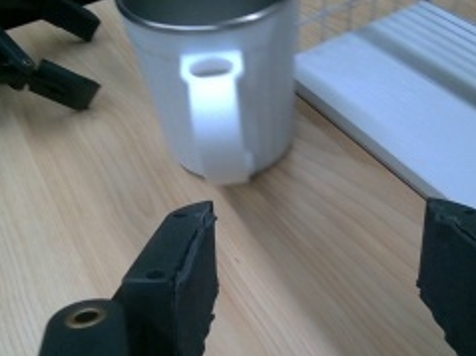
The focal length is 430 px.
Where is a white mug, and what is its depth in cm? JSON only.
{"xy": [208, 10], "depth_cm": 23.9}
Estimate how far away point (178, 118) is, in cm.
22.6
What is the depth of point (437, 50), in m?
0.313
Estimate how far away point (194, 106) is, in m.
0.178
